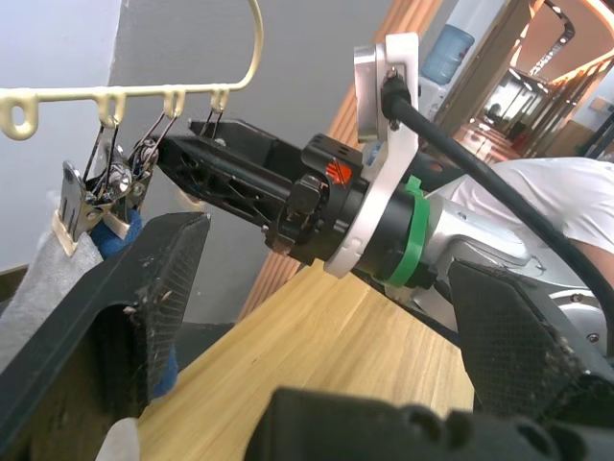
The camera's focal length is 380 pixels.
For this image, determine the depth of the spot at pixel (368,327). Answer: Looks like 51 centimeters.
If I'm looking through this camera, how far away is the spot at pixel (583,232)? Answer: The camera is 66 centimeters from the spot at pixel (583,232).
From this vantage point, how far off is the spot at pixel (378,51)? Answer: 14 centimeters.
How far into the scene is the spot at pixel (401,211), counting from the camera? Answer: Maybe 17 centimeters.
What's the range from the camera to the spot at pixel (406,203)? Answer: 18 centimeters, roughly.
Please determine how far apart the spot at pixel (164,152) and the spot at pixel (507,249) are. Answer: roughly 16 centimeters
How much distance separates the camera from the spot at pixel (164,152)? Answer: Somewhere near 15 centimeters.
